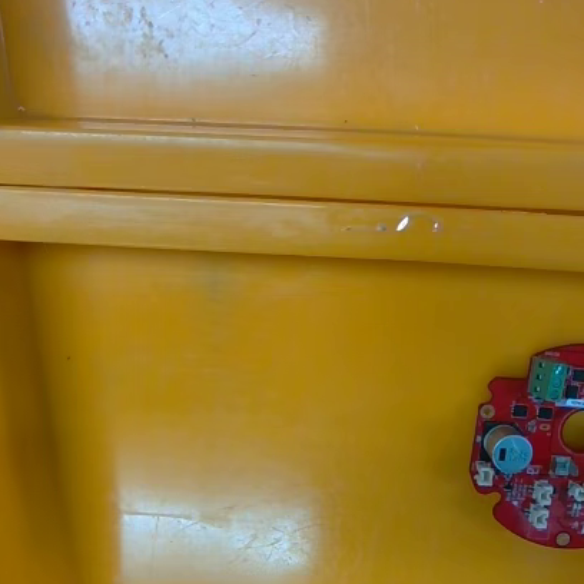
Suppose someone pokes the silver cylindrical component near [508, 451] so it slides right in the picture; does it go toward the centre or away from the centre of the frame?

away from the centre

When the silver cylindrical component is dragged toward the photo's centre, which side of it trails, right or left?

right

